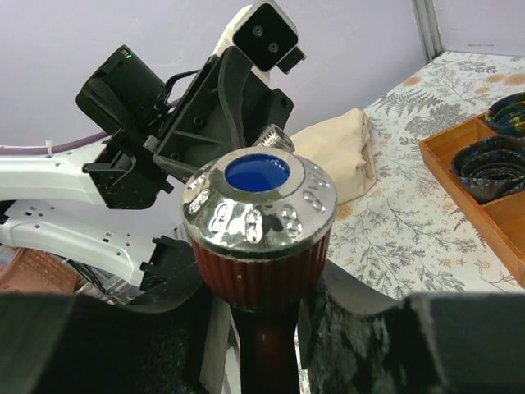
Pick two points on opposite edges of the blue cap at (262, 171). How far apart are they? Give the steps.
True span ≈ 1.5 cm
Edges: (226, 176), (288, 169)
Span in the image = √((288 − 226)² + (176 − 169)²) = 62 px
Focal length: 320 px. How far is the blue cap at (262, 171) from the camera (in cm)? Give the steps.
Distance = focal length × true span / span in the image = 320 × 1.5 / 62 = 7.7 cm
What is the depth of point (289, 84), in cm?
74.1
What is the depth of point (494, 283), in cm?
35.9
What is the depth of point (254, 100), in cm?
25.2
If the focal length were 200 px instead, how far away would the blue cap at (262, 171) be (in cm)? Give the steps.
Distance = focal length × true span / span in the image = 200 × 1.5 / 62 = 4.8 cm
